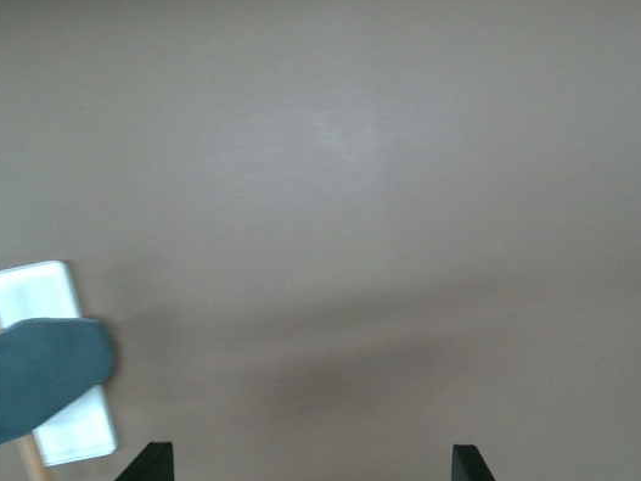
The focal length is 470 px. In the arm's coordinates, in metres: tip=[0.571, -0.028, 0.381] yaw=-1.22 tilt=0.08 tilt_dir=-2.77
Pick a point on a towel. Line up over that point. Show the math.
Towel: pixel (24, 373)
Where the gripper would land: (336, 274)
Offset right in the picture ~ -0.284 m
Offset up in the picture ~ -0.064 m
Picture right, in the arm's axes = (cos(yaw), sin(yaw)) = (cos(-1.22), sin(-1.22)) = (0.344, -0.939)
Picture up, in the arm's axes = (-sin(yaw), cos(yaw)) = (0.939, 0.344)
Move = offset right * picture right + offset up * picture up = -0.284 * (0.344, -0.939) + (-0.064) * (0.939, 0.344) = (-0.158, 0.245) m
Goal = tip + move = (0.571, -0.028) + (-0.158, 0.245) = (0.413, 0.217) m
Distance to move = sqrt((-0.158)**2 + 0.245**2) = 0.292 m
Lined up to begin with (within 0.02 m)? 0.292 >= 0.02, so no
